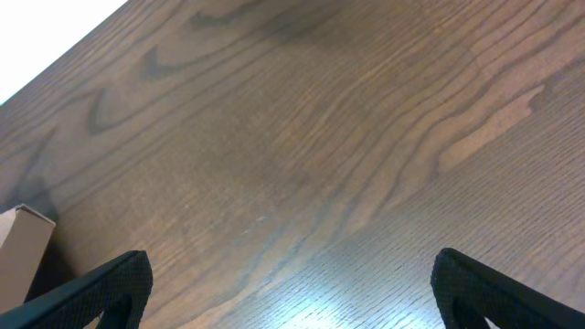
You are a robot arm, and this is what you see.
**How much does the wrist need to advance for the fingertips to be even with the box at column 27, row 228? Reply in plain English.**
Roughly 175 millimeters ahead of the tips.

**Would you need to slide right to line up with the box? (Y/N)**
N.

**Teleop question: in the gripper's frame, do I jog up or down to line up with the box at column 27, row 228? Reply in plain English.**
It's down in the gripper's frame.

